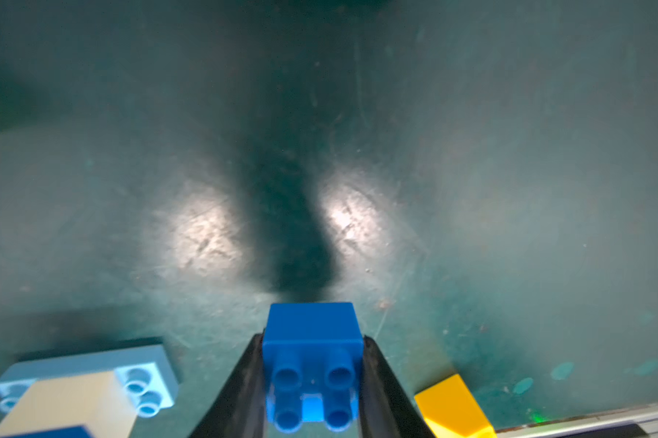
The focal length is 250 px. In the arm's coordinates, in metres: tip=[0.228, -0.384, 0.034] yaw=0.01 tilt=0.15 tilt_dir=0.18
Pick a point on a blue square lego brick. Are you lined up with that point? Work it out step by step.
Blue square lego brick: pixel (310, 329)
Where the gripper would land: (313, 351)
Offset right in the picture ≈ -0.003 m
Offset up in the picture ≈ 0.022 m
Picture right, in the arm's axes = (cos(yaw), sin(yaw)) = (cos(0.01), sin(0.01)) = (1.000, 0.010)
Picture up, in the arm's axes = (-sin(yaw), cos(yaw)) = (-0.010, 1.000)
Move = offset right × picture right + offset up × picture up = -0.003 × (1.000, 0.010) + 0.022 × (-0.010, 1.000) = (-0.003, 0.022) m
Target = tip + move = (0.228, -0.384) + (-0.003, 0.022) = (0.225, -0.362) m
Distance to move = √((-0.003)² + 0.022²) = 0.022 m
Lined up (within 0.02 m)? 0.022 ≥ 0.02, so no
